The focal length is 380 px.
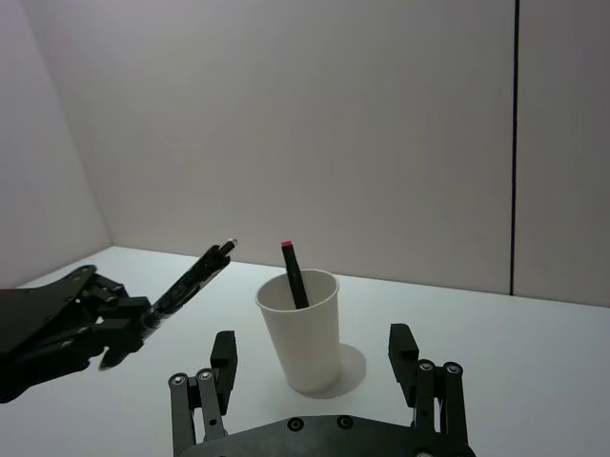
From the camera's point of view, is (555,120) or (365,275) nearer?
(555,120)

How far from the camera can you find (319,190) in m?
0.601

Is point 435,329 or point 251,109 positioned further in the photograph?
point 251,109

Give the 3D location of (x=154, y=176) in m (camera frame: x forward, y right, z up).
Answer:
(0.793, -0.312, 0.111)

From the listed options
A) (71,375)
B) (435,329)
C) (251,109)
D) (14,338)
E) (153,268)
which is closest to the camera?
(14,338)

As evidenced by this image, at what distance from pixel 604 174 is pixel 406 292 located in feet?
0.914

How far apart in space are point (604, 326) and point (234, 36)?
61.7 cm

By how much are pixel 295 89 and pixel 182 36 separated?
0.229 meters

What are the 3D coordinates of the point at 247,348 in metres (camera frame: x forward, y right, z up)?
(0.500, -0.073, -0.160)

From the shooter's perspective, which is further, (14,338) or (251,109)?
(251,109)

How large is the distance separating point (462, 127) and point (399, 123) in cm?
7.8

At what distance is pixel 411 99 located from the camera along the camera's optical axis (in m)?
0.475

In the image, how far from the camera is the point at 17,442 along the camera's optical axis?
1.369 feet

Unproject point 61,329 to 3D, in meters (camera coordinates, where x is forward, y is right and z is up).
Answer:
(0.213, -0.138, -0.058)

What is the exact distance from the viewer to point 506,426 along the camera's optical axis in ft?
1.090

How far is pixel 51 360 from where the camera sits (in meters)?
0.192

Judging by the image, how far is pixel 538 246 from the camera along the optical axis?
1.520 ft

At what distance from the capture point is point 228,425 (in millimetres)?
387

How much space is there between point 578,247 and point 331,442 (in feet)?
1.507

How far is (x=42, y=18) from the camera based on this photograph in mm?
774

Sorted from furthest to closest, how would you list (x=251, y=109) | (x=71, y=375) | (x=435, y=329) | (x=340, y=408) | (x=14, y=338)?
(x=251, y=109), (x=71, y=375), (x=435, y=329), (x=340, y=408), (x=14, y=338)

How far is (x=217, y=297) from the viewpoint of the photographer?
643 millimetres

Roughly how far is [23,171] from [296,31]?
673 millimetres
